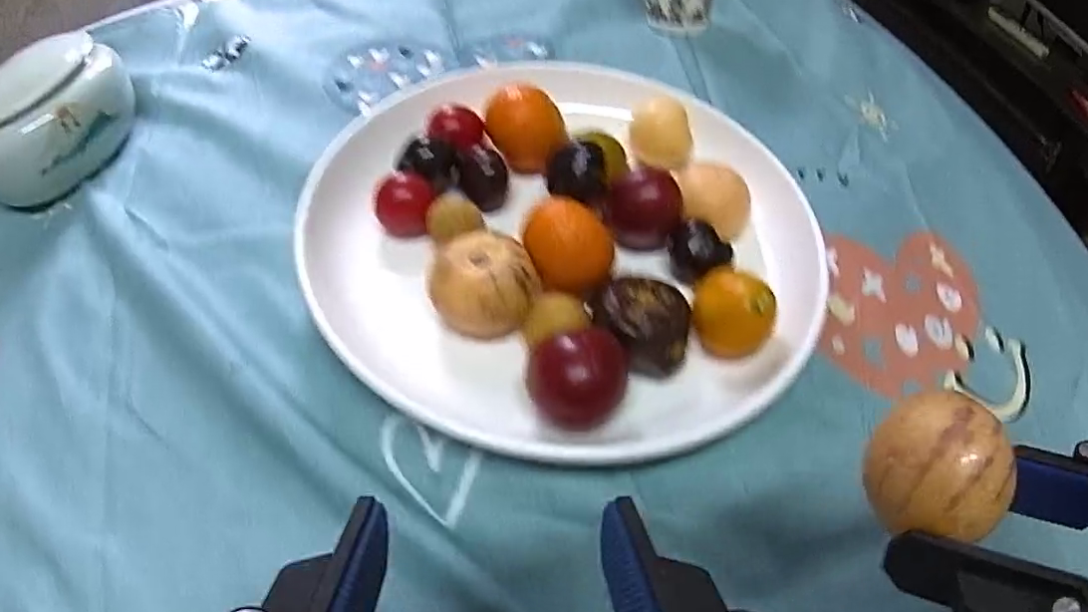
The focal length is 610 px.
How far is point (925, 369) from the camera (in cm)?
26.2
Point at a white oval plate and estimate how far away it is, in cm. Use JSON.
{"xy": [362, 281], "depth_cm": 27.7}
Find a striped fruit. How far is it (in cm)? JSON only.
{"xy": [938, 461], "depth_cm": 10.6}
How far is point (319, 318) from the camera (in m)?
0.237
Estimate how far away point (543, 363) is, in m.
0.223
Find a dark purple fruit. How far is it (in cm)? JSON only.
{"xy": [433, 160], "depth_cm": 29.3}
